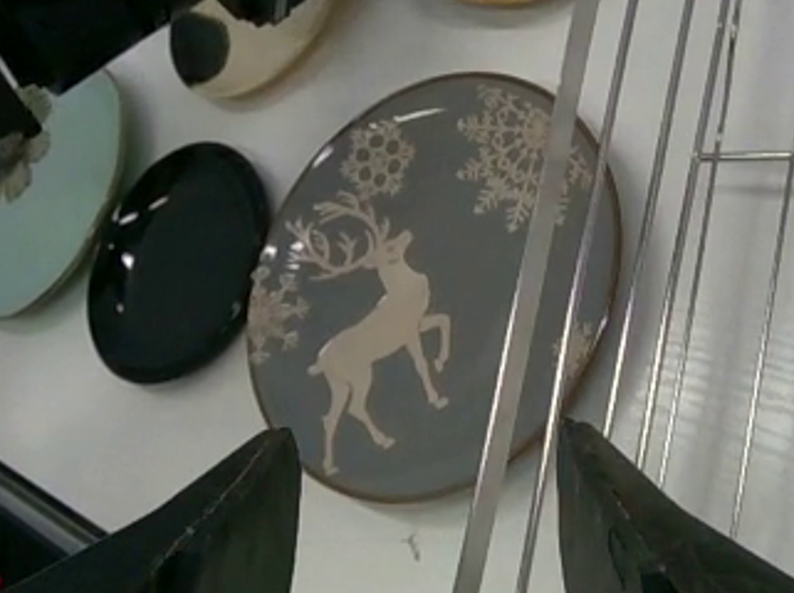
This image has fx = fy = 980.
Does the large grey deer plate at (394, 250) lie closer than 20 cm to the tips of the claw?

no

